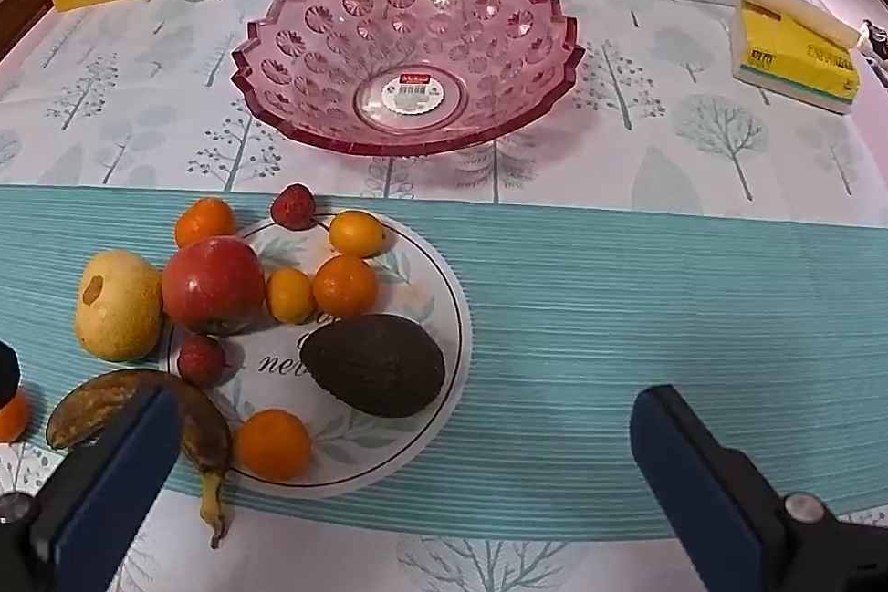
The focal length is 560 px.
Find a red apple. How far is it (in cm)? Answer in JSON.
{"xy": [214, 285], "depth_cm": 31.1}
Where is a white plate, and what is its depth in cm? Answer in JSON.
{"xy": [356, 451], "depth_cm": 29.9}
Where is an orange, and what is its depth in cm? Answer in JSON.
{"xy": [275, 446], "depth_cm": 27.1}
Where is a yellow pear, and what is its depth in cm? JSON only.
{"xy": [118, 302], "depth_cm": 30.3}
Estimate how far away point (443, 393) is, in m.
0.317
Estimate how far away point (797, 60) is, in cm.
42.1
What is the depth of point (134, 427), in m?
0.093
